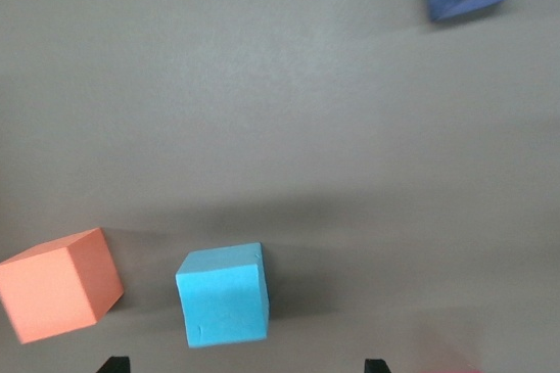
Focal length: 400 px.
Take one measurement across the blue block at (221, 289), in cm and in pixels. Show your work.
Physical size ≈ 7.8 cm
Endpoints: (216, 248), (229, 343)
Size in pixels = √((229 − 216)² + (343 − 248)²) = 96 px
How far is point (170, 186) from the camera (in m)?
0.331
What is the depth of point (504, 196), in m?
0.337
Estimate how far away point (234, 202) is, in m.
0.335
